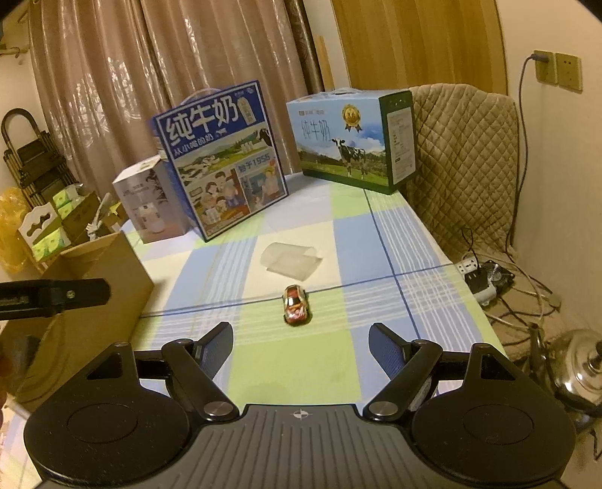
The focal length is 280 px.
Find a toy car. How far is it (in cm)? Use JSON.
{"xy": [293, 298], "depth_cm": 36.2}
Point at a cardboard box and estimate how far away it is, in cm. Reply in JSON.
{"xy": [354, 138], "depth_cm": 52.4}
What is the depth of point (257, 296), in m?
0.41
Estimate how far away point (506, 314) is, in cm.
58.7
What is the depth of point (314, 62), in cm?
117.7
